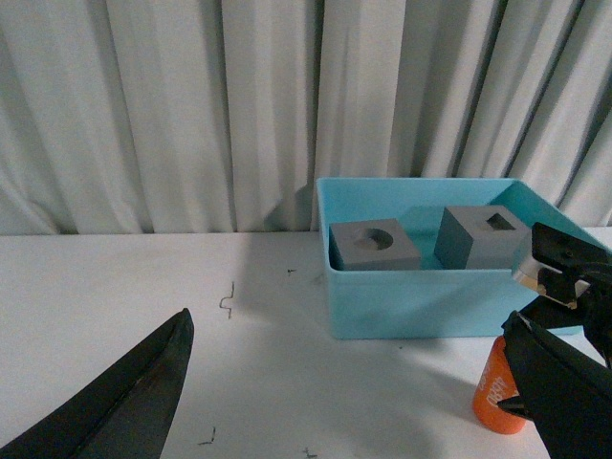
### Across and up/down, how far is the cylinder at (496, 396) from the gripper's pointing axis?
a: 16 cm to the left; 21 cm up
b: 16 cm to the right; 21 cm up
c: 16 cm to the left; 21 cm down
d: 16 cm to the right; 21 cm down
d: 16 cm to the right; 21 cm down

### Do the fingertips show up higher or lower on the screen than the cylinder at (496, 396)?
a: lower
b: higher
b: higher

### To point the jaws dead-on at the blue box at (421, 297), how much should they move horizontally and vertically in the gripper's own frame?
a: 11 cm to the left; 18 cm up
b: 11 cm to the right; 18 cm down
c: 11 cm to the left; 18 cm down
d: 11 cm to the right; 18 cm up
b: 11 cm to the right; 18 cm down

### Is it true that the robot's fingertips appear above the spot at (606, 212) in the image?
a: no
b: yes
a: no

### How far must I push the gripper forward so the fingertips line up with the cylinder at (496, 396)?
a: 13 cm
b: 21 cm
a: 13 cm

